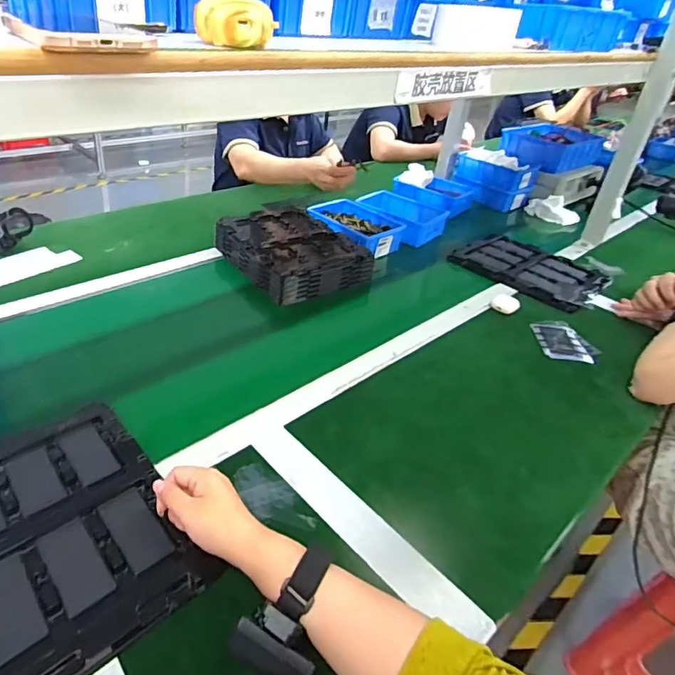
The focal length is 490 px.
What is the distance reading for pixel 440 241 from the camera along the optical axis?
1.28m

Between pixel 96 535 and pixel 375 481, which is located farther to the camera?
pixel 375 481

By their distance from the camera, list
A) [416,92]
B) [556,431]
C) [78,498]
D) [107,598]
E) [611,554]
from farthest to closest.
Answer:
[611,554] → [556,431] → [416,92] → [78,498] → [107,598]

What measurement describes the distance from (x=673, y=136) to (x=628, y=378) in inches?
84.66

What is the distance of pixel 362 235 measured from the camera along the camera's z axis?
1066mm

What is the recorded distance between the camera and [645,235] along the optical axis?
1.57 metres

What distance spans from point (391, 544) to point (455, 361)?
36.2 centimetres

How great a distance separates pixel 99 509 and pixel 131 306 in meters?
0.50

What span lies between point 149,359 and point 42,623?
460 mm

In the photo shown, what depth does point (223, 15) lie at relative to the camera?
38.2cm

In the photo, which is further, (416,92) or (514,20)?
(514,20)

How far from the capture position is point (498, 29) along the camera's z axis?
68.0 centimetres

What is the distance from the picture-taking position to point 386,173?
1.75m

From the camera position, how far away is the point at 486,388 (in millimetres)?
818

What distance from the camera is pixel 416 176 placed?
1401 mm

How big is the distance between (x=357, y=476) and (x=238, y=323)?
15.96 inches

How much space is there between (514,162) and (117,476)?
53.07 inches

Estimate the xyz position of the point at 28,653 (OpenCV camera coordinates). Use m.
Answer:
(-0.250, 0.252, 0.387)

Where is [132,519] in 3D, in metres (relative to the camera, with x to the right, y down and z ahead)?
(-0.210, 0.182, 0.489)

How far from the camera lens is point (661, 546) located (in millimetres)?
972

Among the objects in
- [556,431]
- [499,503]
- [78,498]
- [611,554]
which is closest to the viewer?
[78,498]

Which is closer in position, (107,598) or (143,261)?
(107,598)

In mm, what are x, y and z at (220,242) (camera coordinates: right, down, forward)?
(-254, -205, 1006)
